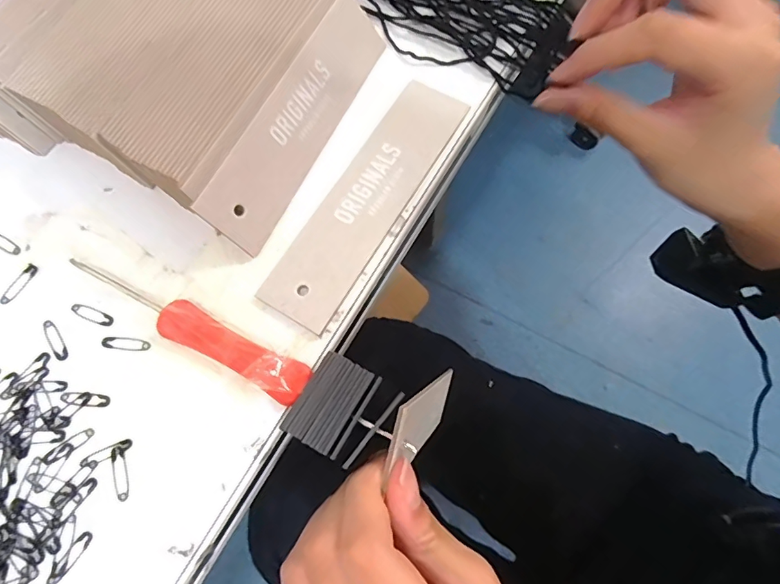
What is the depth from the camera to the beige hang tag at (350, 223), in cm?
20.4
